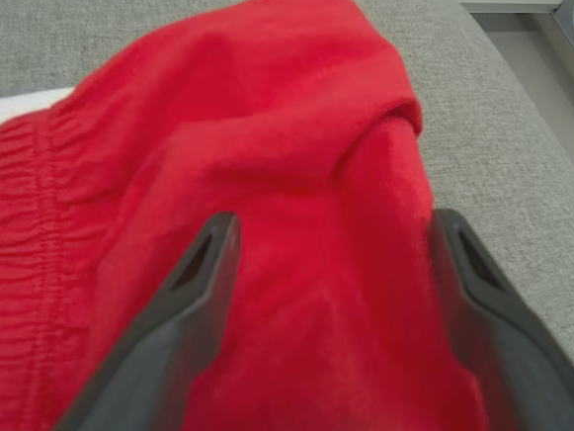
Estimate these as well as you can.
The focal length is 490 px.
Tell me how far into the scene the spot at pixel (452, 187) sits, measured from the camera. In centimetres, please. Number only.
18.1
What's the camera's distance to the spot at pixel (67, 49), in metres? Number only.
0.155
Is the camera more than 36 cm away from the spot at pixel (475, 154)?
no
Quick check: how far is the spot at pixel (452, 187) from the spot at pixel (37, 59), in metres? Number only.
0.148
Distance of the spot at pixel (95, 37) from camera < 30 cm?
yes
